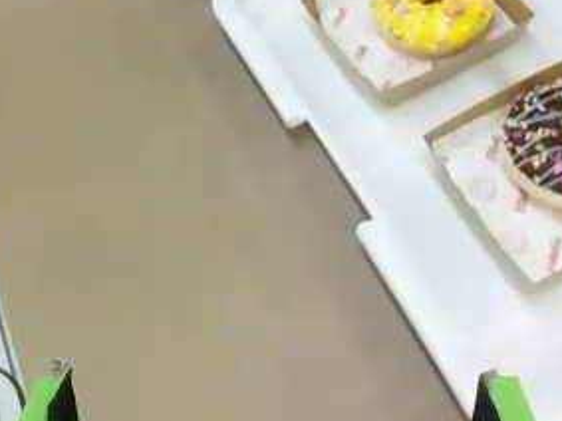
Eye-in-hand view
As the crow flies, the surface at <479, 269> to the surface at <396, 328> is 6.7 cm.
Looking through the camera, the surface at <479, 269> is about 45.6 cm away.
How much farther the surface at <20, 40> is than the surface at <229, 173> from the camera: 12.1 cm.
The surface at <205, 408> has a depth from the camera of 45.1 cm.
